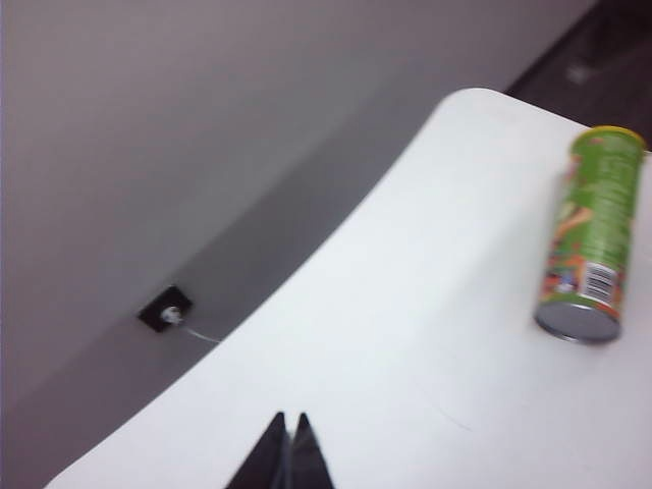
Quick one: lateral offset from the jaws to the can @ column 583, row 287? Answer in m. A rough figure will do.
0.21 meters to the right

Along the gripper's pointing direction, how far is the fingertip plane from the can? Answer in m. A rough figure will do.
Around 0.25 meters

